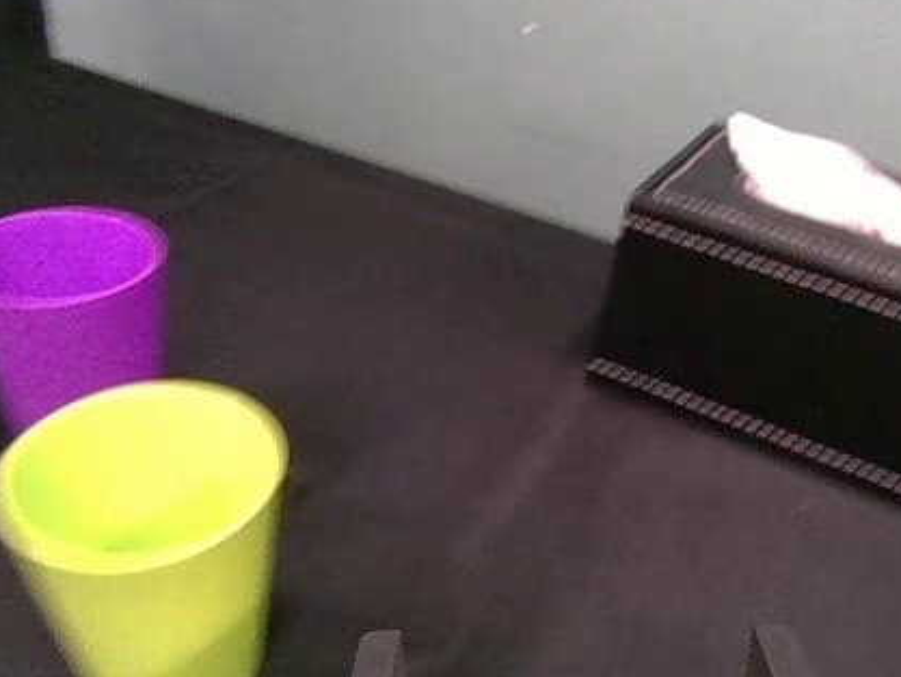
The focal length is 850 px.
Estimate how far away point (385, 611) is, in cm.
28.0
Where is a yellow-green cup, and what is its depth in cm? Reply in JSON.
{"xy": [132, 502], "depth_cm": 23.6}
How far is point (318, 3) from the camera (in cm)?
83.2
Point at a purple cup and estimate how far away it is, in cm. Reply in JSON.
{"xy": [78, 264], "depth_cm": 30.9}
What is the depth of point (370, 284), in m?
0.45
